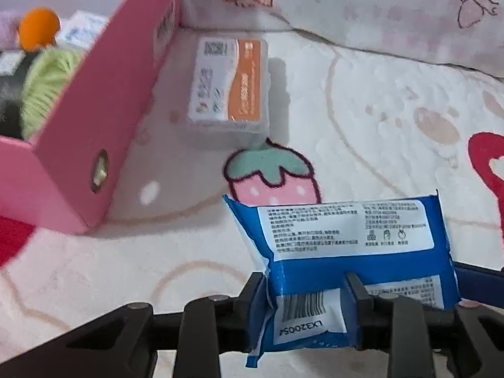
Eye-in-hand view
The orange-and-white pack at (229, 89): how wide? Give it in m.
0.055
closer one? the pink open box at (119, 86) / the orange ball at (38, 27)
pink open box
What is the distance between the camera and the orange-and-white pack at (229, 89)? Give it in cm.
24.5
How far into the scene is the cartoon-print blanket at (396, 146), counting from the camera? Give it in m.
0.292
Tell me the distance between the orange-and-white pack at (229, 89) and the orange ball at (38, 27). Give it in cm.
18.3
